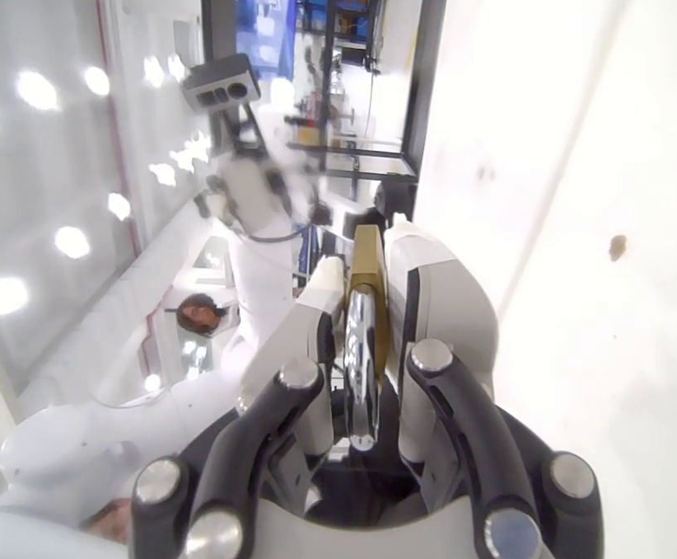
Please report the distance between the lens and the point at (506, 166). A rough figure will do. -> 32 centimetres
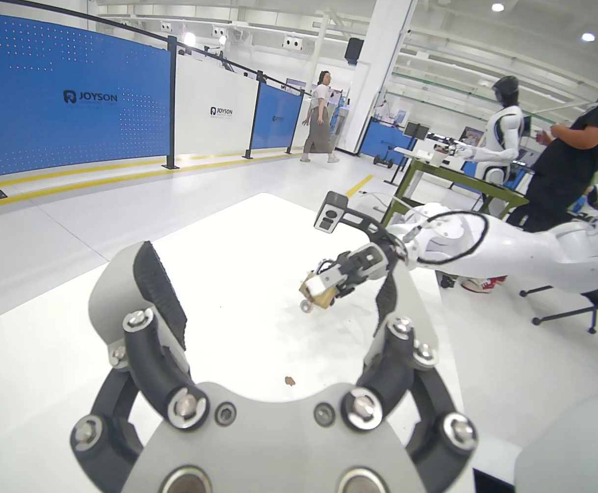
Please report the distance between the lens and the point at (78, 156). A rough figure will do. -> 167 centimetres
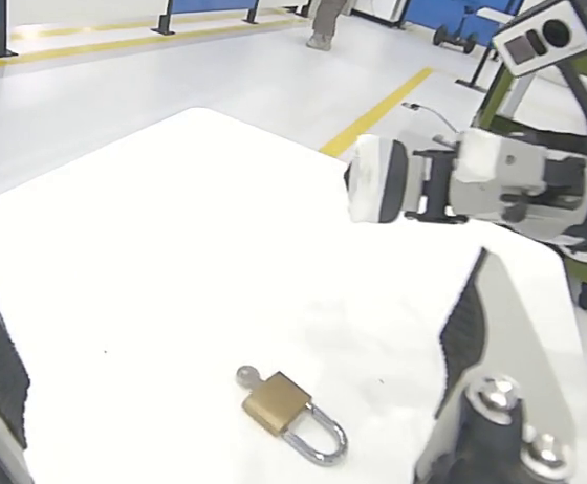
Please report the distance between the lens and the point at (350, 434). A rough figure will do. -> 37 centimetres
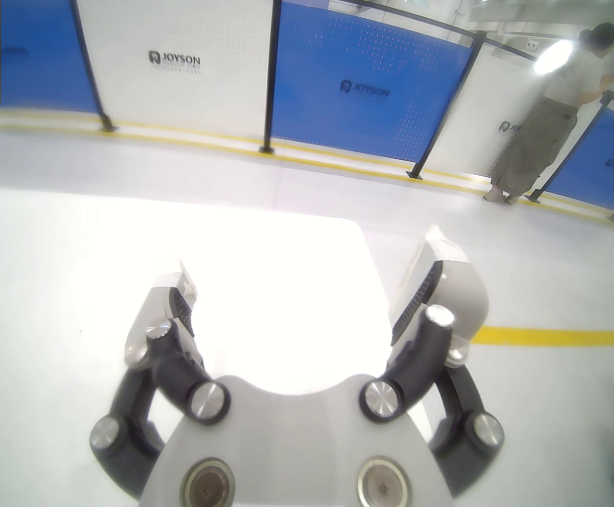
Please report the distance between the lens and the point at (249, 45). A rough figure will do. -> 167 centimetres
